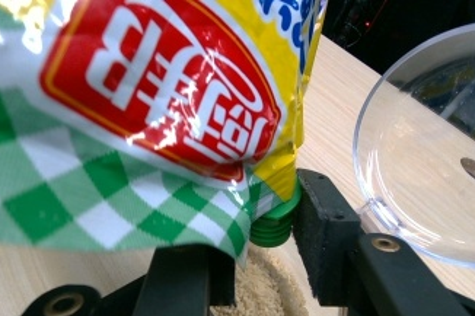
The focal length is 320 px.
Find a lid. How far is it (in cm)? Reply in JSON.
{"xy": [450, 147], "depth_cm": 12.4}
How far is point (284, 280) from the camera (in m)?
0.151
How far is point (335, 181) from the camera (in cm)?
30.9
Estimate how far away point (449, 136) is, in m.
0.124
